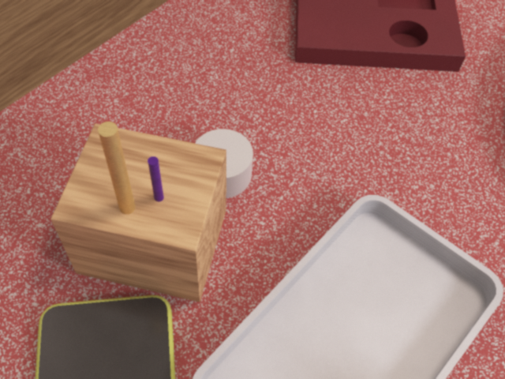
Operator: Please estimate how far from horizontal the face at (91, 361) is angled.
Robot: 0°
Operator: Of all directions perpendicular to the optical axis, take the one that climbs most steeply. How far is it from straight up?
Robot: 57°
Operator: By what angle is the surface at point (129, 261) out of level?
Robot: 90°
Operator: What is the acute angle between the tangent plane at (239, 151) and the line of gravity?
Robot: 90°
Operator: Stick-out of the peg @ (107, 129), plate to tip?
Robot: 7 cm
